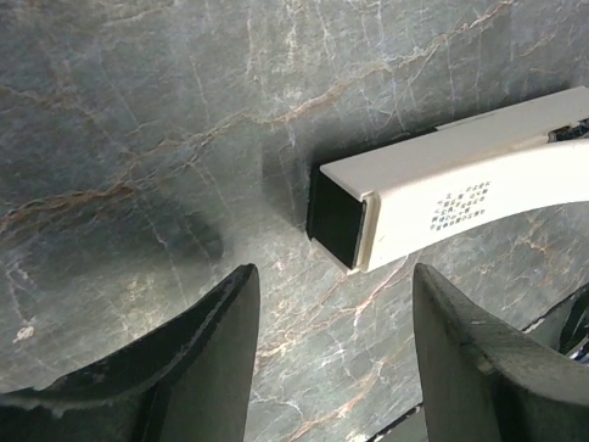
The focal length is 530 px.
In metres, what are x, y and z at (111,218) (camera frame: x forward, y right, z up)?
(0.125, -0.042, 0.001)

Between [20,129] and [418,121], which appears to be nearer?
[20,129]

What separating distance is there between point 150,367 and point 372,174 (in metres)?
0.086

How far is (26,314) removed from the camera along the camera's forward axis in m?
0.125

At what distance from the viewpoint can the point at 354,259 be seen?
152mm

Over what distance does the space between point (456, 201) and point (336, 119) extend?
45mm

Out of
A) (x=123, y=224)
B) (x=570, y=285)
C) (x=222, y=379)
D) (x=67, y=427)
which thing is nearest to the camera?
(x=67, y=427)

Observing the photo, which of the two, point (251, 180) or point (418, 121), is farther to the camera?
point (418, 121)

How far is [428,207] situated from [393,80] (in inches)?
1.58

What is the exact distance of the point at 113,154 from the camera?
118mm

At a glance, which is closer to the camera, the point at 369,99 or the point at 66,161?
the point at 66,161

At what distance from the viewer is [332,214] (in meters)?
0.153

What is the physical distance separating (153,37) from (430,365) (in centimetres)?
9.2

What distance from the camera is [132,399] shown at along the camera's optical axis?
6.5 centimetres

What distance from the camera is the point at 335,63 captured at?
0.141 metres

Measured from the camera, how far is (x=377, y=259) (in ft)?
0.501

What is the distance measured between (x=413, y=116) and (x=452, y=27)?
0.030 m

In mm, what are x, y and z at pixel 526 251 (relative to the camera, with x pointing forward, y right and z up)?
(289, 132, -17)

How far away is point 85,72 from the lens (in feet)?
0.347

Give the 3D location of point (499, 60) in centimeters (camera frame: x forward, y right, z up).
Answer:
(18.3, 7.4, 5.8)

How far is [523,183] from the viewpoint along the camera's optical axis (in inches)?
6.83

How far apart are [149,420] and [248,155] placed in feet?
0.278

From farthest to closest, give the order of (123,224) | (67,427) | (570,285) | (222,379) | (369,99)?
(570,285), (369,99), (123,224), (222,379), (67,427)
